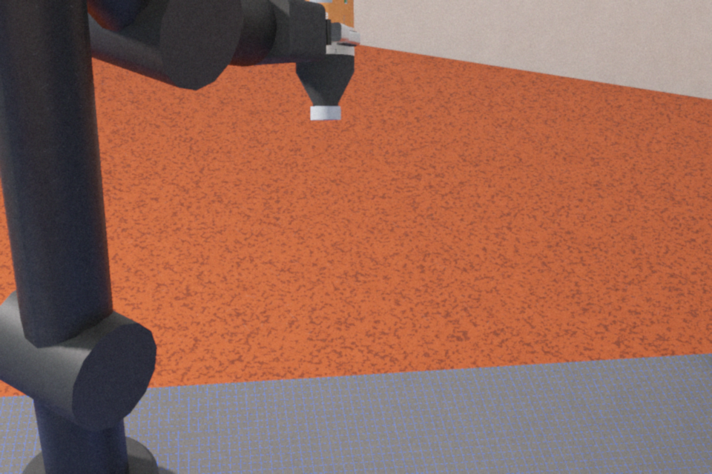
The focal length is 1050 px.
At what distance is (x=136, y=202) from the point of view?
2.69 metres

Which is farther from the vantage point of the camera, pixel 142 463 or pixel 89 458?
pixel 142 463

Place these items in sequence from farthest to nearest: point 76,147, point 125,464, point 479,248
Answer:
1. point 479,248
2. point 125,464
3. point 76,147

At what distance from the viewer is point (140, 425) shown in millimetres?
1068

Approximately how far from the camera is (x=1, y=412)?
42.41 inches

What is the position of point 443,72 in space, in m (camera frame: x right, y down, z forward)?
(0.291, -0.546, 3.477)

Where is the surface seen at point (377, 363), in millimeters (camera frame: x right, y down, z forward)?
(45, 262, 2180)

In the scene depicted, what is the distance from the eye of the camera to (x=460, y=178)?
9.405 feet

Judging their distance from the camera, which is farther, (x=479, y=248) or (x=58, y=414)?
(x=479, y=248)

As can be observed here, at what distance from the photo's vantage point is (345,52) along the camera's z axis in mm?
1025

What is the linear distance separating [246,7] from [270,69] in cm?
259.4

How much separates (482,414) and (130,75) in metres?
2.51

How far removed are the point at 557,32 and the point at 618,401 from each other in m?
2.47

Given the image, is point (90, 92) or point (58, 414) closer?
point (90, 92)

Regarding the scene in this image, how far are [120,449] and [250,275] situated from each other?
151.4 centimetres

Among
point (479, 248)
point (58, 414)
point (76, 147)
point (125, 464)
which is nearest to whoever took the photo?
point (76, 147)

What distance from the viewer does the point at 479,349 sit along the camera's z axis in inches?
87.80

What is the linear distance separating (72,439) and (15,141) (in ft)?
0.91

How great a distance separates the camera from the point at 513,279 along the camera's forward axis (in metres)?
2.46

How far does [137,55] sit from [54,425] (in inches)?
12.58

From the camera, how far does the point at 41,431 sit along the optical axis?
2.945 feet

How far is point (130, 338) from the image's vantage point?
856 millimetres

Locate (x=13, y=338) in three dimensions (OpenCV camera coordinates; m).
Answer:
(-0.277, 0.083, 0.850)
